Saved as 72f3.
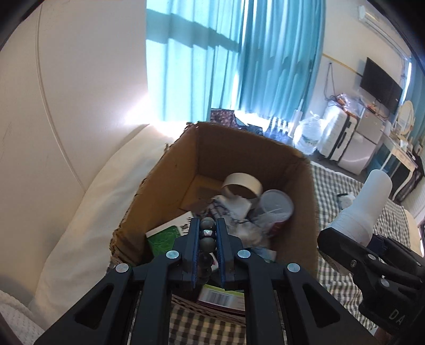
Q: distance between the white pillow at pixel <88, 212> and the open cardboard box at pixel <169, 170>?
~24 cm
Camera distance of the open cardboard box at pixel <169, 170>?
Approximately 25 cm.
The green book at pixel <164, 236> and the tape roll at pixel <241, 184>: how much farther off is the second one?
Roughly 7 cm.
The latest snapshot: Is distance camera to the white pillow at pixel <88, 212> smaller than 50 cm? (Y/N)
Y
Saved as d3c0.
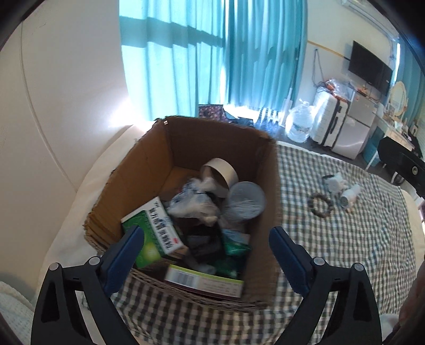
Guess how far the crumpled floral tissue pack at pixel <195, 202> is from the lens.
About 24 cm from the camera.
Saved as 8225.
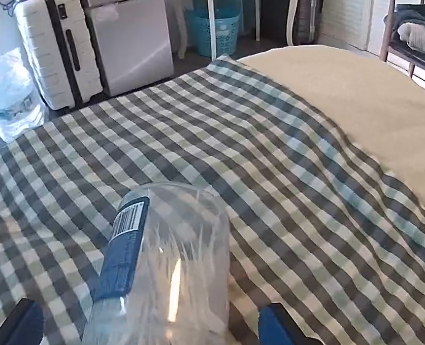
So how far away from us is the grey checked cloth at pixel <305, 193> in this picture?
22 cm or so.
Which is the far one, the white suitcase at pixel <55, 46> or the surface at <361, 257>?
The white suitcase at pixel <55, 46>, by depth.
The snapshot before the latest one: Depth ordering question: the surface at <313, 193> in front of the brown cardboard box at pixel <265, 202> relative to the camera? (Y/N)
N
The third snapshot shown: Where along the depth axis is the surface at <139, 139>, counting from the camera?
24 cm or so.
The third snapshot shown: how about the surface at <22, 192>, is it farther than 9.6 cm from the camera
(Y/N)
Y
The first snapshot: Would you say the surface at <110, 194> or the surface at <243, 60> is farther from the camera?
The surface at <243, 60> is further.
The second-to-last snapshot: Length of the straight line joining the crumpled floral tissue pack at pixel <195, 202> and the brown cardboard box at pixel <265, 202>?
Estimated: 11 cm.
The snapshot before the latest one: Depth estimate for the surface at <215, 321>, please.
Roughly 19 cm.
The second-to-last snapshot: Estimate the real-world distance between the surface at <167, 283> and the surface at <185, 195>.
Roughly 14 cm.
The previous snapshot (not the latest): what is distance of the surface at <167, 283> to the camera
18 cm or so.
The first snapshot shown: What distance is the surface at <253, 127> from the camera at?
It's about 170 cm away.
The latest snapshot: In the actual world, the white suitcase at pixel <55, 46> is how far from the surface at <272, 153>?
roughly 130 cm
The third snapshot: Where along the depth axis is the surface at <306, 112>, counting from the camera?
Around 26 cm.
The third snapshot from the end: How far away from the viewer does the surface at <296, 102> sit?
158 cm, roughly.
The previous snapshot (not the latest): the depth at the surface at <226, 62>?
Its depth is about 151 cm.
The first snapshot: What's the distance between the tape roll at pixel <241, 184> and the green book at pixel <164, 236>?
That's roughly 15 cm.
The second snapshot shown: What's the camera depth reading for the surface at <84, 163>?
36 cm or so.
